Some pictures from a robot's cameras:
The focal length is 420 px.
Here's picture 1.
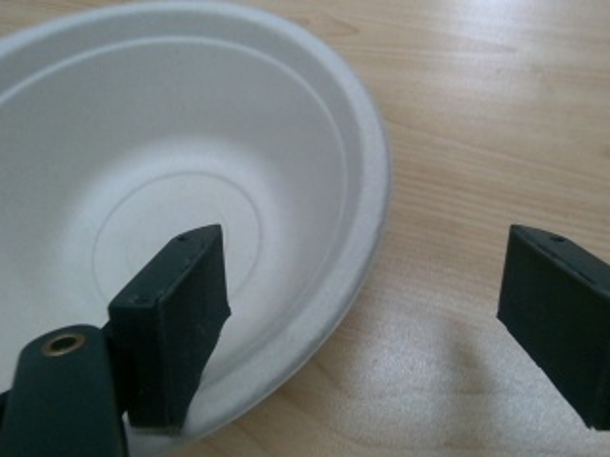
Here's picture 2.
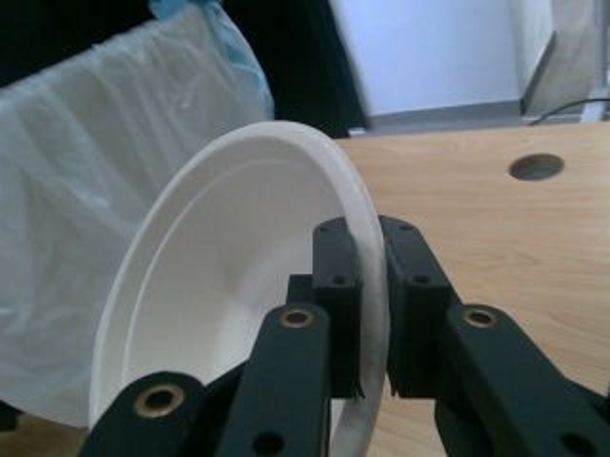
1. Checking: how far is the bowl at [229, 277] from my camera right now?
Roughly 0.202 meters.
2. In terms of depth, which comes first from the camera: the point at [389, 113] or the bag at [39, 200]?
The bag at [39, 200].
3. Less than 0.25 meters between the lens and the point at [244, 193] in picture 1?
Yes.
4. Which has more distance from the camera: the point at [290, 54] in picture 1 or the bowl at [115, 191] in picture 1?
The bowl at [115, 191] in picture 1.
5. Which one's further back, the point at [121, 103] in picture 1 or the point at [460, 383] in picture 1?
The point at [121, 103] in picture 1.
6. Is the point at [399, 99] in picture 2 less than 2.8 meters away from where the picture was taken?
Yes.
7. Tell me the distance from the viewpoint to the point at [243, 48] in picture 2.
Roughly 0.263 meters.
